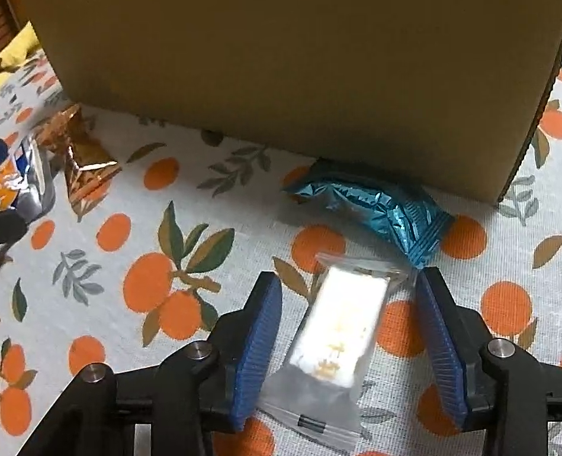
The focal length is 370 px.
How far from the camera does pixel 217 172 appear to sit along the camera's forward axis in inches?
6.76

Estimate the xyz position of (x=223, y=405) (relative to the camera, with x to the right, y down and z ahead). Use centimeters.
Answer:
(-1.4, 4.0, 7.5)

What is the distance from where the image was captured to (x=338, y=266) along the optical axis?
0.12m

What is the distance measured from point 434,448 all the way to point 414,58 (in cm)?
12.3

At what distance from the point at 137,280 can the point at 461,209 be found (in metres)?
0.14

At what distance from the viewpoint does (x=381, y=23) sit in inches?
3.65

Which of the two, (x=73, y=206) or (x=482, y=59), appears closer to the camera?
(x=482, y=59)

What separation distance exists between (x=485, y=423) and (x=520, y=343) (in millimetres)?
57

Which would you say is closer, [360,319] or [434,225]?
[360,319]

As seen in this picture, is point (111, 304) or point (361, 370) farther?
point (111, 304)

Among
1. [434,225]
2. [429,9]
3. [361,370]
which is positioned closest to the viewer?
[429,9]

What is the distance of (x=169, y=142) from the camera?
0.19 m

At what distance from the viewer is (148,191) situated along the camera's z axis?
0.17m

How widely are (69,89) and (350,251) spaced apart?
0.24 metres

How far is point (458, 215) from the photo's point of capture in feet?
0.45

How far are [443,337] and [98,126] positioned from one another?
0.23 m

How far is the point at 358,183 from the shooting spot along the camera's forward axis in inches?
5.13

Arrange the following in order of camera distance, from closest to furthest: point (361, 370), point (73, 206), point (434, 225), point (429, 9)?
point (429, 9) → point (361, 370) → point (434, 225) → point (73, 206)

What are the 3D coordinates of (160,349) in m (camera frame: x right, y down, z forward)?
(-0.047, 0.046, 0.128)

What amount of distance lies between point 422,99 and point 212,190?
10.0cm

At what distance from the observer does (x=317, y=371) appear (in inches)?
4.04

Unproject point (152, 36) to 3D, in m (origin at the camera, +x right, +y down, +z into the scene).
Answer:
(-0.062, -0.084, 0.143)

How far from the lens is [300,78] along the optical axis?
0.419 ft
